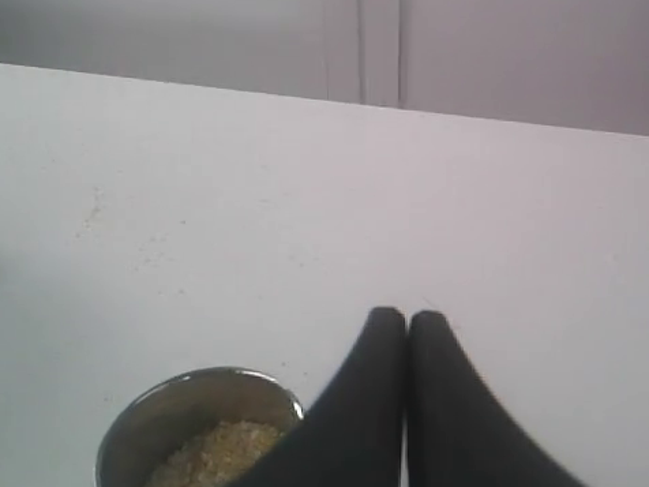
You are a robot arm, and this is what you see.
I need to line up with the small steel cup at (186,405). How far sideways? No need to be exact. Left: 80 millimeters
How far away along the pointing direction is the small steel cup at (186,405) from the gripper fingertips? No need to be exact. 106 millimeters
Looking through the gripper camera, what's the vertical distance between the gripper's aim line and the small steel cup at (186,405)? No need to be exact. Down: 95 millimeters
